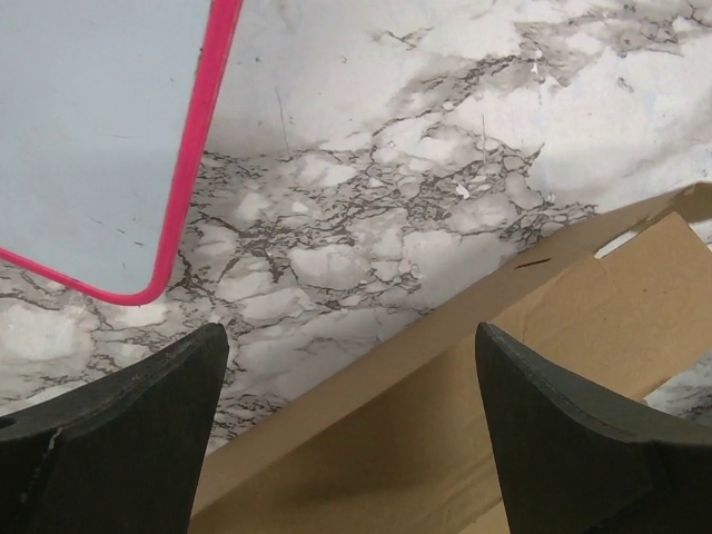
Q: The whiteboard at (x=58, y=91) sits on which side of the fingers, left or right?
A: left
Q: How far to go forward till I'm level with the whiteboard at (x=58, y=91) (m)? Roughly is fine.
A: ~0.04 m
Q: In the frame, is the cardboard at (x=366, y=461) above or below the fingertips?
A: below
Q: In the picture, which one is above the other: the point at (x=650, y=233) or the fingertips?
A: the point at (x=650, y=233)
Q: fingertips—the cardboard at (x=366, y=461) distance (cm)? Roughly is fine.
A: ~4 cm
